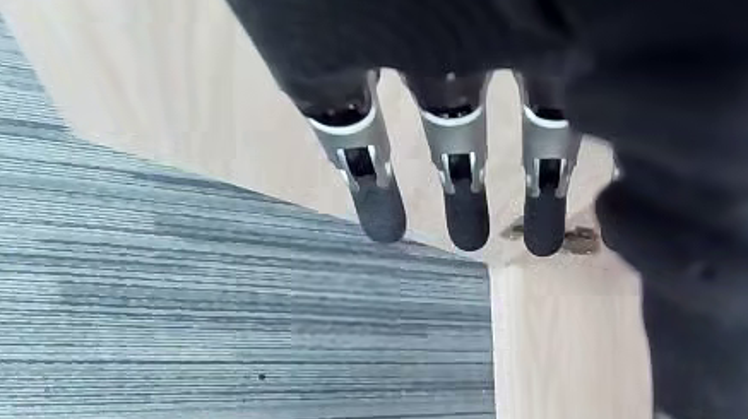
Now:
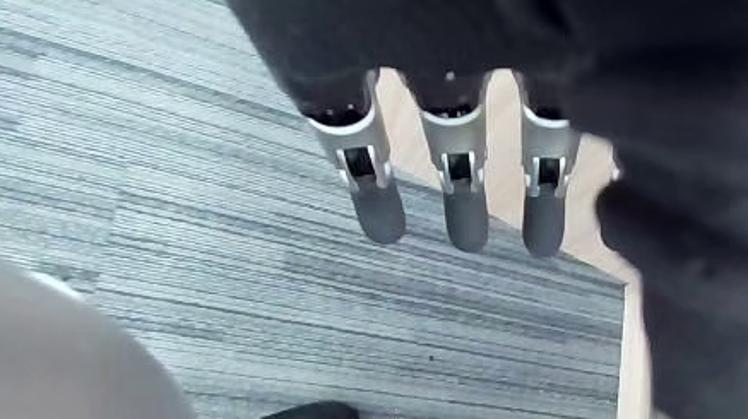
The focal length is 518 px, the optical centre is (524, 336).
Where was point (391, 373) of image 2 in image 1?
[213, 401]
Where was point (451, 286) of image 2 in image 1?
[276, 292]
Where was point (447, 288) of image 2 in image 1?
[272, 294]
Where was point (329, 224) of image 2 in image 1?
[111, 243]
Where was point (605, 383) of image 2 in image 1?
[478, 372]
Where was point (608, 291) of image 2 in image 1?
[469, 272]
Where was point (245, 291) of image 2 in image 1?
[16, 335]
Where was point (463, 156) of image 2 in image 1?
on the gripper
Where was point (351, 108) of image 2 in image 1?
on the gripper
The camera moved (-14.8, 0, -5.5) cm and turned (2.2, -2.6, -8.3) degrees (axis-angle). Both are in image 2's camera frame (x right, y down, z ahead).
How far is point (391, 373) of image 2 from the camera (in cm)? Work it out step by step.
In image 1: (213, 401)
Lens distortion: small
Without the rotation = (213, 401) rotated by (-2.2, 2.6, 8.3) degrees = (236, 376)
Shift in x = 236 - 391 = -155 px
Pixels from centre = 236 - 524 = -288 px
Depth = (focal length * move right - pixels from centre * move ahead) / shift = (518 * (-14.8) - (-288) * (-5.5)) / (-155) = (-7666.4 - 1584) / (-155) = -9250.4 / (-155) = 59.7 cm
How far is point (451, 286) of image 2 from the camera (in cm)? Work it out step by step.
In image 1: (276, 292)
Lens distortion: small
Without the rotation = (276, 292) rotated by (-2.2, 2.6, 8.3) degrees = (312, 280)
Shift in x = 312 - 451 = -139 px
Pixels from centre = 312 - 524 = -212 px
Depth = (focal length * move right - pixels from centre * move ahead) / shift = (518 * (-14.8) - (-212) * (-5.5)) / (-139) = (-7666.4 - 1166) / (-139) = -8832.4 / (-139) = 63.5 cm
